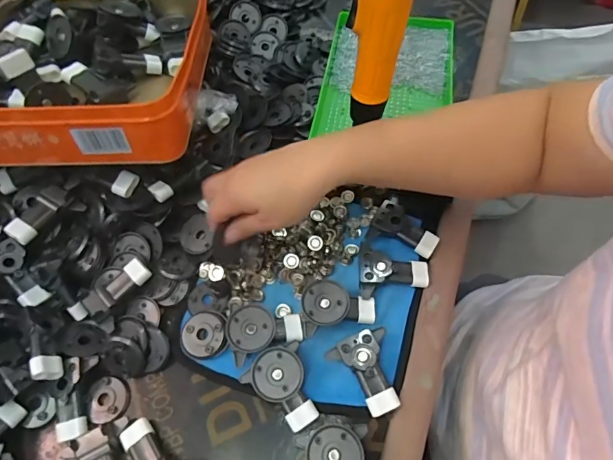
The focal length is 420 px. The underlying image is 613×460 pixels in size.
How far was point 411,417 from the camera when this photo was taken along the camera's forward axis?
13.62 inches

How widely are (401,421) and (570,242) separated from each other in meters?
0.666

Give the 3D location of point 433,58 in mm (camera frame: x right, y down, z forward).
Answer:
(159, -216, 538)

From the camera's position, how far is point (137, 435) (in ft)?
1.135

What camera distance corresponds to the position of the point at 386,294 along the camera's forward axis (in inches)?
15.78

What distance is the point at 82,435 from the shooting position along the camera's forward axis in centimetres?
34.6

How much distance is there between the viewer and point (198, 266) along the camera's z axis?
42.5cm

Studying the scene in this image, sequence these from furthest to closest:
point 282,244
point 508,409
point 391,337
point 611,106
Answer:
point 282,244
point 391,337
point 508,409
point 611,106

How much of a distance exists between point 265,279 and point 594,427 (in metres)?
0.273

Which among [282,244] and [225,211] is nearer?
[225,211]

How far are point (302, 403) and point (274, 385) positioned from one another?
1.10 inches

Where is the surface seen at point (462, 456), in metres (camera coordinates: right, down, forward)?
(0.136, 0.197, 0.374)

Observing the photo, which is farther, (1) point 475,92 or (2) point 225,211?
(1) point 475,92

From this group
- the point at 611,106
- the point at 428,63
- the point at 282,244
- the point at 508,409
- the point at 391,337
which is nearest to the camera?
the point at 611,106

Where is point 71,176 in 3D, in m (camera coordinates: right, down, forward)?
(-0.235, -0.053, 0.411)

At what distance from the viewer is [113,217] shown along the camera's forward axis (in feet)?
1.327

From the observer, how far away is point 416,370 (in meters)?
0.366

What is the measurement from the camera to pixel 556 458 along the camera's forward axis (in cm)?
29.1

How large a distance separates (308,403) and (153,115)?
0.880ft

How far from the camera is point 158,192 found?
0.416m

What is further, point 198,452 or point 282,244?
point 282,244

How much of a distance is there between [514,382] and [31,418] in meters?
0.407

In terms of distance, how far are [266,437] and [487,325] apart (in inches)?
9.59
